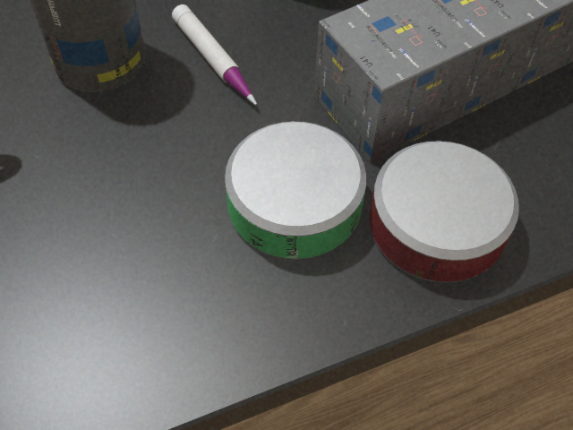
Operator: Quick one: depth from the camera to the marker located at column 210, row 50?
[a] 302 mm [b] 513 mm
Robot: [b]
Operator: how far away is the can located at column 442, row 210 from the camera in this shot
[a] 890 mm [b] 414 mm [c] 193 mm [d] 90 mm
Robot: [b]
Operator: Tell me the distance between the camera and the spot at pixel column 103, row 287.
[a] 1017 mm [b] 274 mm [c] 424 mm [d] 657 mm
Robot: [c]
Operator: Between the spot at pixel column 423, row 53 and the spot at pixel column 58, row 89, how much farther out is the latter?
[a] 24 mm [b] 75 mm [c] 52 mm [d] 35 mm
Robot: [b]
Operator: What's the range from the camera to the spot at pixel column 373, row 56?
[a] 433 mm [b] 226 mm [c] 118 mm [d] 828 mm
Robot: [a]
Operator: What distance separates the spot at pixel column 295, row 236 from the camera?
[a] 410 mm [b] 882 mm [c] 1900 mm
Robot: [a]
